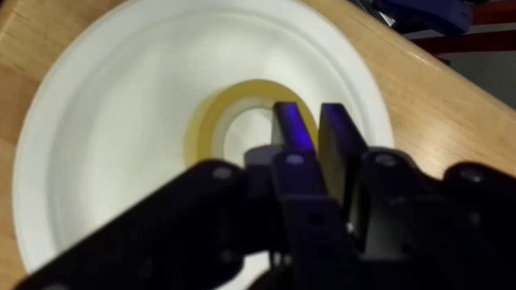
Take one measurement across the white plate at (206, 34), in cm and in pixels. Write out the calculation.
Real size: about 13.5 cm
Edge pixels: (16, 157), (348, 42)
Size in the image = sqrt((348 - 16)^2 + (157 - 42)^2) = 351 px
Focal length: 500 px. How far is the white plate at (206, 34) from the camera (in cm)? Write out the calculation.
Depth = focal length * real size / size in the image = 500 * 13.5 / 351 = 19.2 cm
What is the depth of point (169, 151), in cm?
20.0
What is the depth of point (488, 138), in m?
0.270
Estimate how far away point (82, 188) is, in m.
0.186
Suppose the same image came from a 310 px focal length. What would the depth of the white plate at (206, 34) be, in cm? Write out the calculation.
Depth = focal length * real size / size in the image = 310 * 13.5 / 351 = 11.9 cm
